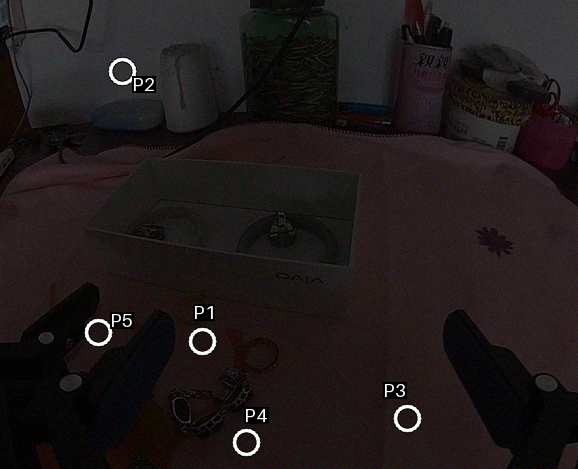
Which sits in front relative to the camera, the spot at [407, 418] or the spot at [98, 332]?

The spot at [407, 418].

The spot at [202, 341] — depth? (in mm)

189 mm.

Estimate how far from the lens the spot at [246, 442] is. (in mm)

143 mm.

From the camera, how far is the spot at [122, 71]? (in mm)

434 mm.

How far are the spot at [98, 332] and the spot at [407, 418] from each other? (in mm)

200 mm.

